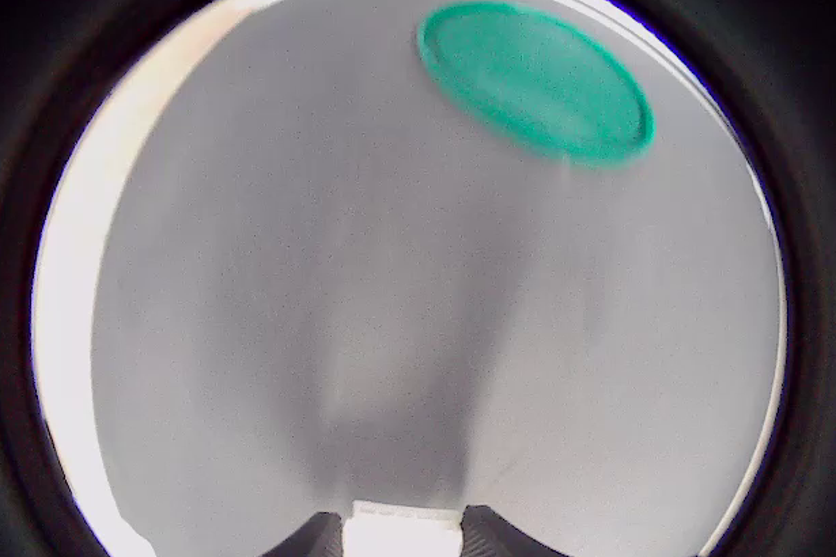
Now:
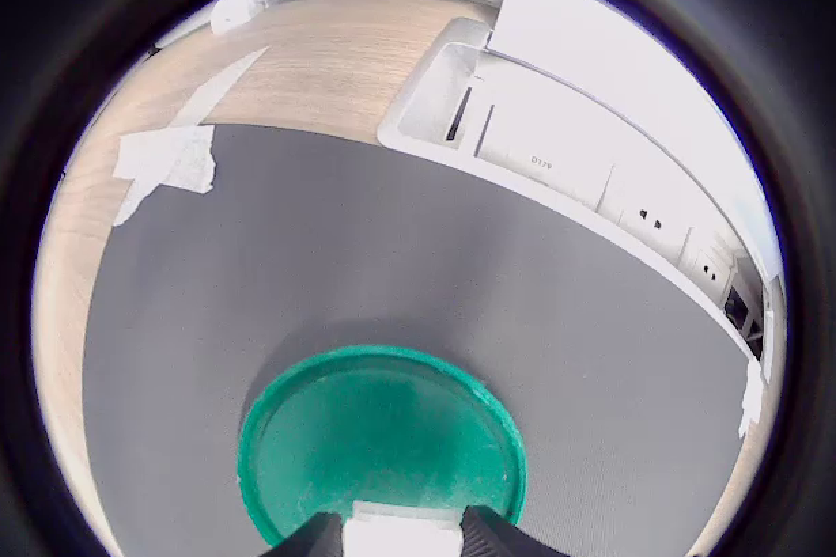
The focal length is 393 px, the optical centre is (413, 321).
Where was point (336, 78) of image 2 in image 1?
out of view
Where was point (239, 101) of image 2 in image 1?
out of view
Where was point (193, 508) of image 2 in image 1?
[332, 122]
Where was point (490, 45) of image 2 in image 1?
out of view
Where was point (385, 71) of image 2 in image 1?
out of view
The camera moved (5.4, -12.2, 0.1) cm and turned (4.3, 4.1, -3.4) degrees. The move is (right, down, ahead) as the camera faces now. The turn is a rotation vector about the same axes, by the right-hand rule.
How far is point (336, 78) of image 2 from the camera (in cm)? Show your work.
Match in image 1: out of view, so can't triangulate
Depth by eye ≈ 11.6 cm
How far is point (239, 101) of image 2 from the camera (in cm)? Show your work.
Match in image 1: out of view, so can't triangulate
Depth by eye ≈ 11.4 cm
